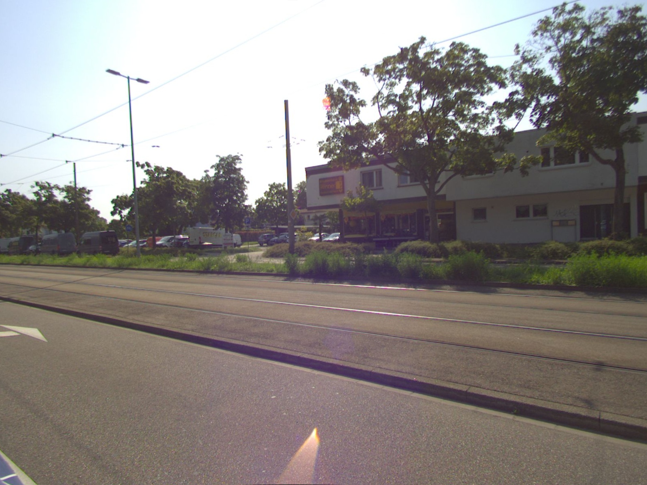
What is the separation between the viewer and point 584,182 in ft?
78.1

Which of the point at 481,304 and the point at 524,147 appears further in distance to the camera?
the point at 524,147

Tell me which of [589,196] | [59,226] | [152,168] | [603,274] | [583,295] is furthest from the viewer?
[59,226]

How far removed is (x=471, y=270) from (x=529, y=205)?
19556 millimetres

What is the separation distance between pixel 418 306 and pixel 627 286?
177 inches

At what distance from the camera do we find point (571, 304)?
25.4ft

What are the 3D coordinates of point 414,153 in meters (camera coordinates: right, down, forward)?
(4.51, -4.29, 20.41)

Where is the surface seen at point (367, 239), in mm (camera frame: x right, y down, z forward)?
(3124, -256, 29473)

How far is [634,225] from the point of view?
24176 mm

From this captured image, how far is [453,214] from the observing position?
1184 inches

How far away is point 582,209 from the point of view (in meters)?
25.9

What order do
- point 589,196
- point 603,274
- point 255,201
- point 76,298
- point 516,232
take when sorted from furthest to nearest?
1. point 255,201
2. point 516,232
3. point 589,196
4. point 76,298
5. point 603,274

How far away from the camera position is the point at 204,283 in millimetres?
13548

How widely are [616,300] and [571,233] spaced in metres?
20.5

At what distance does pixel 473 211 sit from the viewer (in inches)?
1159

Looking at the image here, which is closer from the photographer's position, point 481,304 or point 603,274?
point 481,304

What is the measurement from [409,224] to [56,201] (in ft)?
146

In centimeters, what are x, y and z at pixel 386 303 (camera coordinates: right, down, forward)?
(128, 121, 836)

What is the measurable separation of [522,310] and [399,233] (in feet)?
81.4

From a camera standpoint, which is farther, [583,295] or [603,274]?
[603,274]

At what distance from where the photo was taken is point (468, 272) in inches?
416

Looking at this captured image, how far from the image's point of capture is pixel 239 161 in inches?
1615

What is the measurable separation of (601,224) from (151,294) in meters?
25.9
